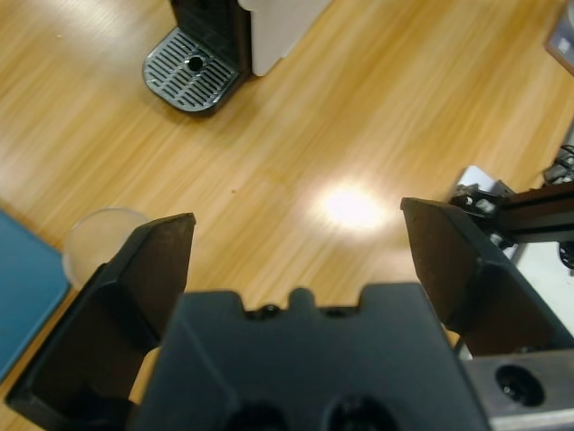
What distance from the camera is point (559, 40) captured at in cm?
39.5

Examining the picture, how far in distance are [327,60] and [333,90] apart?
39 mm

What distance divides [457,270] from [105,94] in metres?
0.369

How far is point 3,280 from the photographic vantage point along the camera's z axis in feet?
0.863

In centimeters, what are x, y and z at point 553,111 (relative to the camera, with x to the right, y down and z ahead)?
(39.3, -15.3, 38.5)

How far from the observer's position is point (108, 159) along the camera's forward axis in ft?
0.973

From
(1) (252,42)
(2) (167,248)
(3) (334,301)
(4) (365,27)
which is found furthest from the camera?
(4) (365,27)

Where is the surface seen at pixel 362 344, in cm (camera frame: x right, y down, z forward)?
(1.3, 2.3, 4.6)

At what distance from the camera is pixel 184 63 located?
296mm

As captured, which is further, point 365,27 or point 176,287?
point 365,27

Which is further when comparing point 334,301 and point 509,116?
point 509,116

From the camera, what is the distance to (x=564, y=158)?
0.380 m

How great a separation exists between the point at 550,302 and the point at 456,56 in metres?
0.357

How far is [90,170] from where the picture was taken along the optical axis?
0.960ft

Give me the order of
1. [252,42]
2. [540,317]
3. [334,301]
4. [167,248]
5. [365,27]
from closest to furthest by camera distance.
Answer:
[540,317] < [167,248] < [252,42] < [334,301] < [365,27]

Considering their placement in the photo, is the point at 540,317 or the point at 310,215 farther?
the point at 310,215

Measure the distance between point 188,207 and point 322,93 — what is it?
0.212 meters

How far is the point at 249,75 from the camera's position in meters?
0.324

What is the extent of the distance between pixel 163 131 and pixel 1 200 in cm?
17.9

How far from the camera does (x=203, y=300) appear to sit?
0.058 m

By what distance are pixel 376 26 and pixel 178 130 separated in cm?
28.7

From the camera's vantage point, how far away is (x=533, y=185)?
363 mm

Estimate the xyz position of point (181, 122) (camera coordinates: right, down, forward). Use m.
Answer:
(-0.118, -0.104, 0.312)
